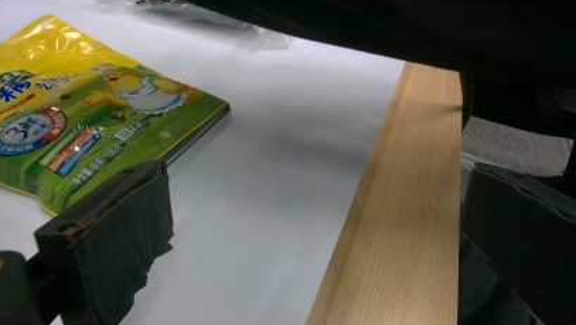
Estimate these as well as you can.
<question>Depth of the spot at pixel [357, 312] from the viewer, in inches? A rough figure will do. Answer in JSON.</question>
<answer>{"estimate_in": 6}</answer>
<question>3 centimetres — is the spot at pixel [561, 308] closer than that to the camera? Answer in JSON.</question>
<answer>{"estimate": false}</answer>
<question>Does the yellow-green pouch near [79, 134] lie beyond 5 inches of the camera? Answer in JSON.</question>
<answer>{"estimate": true}</answer>
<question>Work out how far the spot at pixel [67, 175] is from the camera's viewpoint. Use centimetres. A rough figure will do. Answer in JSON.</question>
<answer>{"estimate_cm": 16}</answer>
